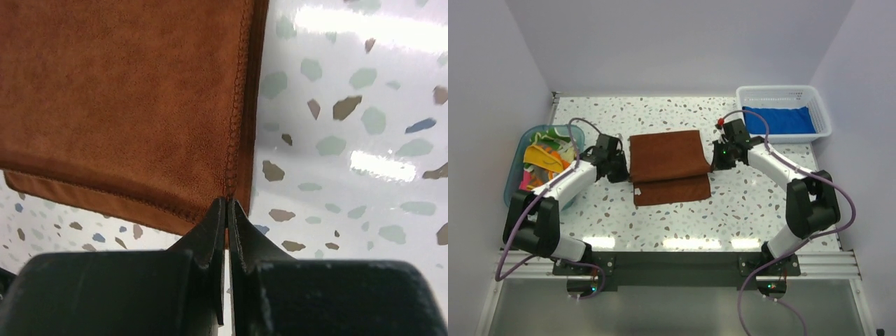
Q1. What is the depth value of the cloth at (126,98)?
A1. Its depth is about 21.1 cm.

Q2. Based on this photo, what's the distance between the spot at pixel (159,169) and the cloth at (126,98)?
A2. My estimate is 6.1 cm.

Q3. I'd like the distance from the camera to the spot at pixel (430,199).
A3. Around 18.4 cm.

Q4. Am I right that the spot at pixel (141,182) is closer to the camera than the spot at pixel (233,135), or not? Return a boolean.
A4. false

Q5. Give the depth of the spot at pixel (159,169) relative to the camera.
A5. Roughly 20.9 cm from the viewpoint.

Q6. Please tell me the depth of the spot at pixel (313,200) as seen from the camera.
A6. That's 21.2 cm.

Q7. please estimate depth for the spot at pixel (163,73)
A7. 19.2 cm from the camera.

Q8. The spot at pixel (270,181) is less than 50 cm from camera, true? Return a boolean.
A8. true

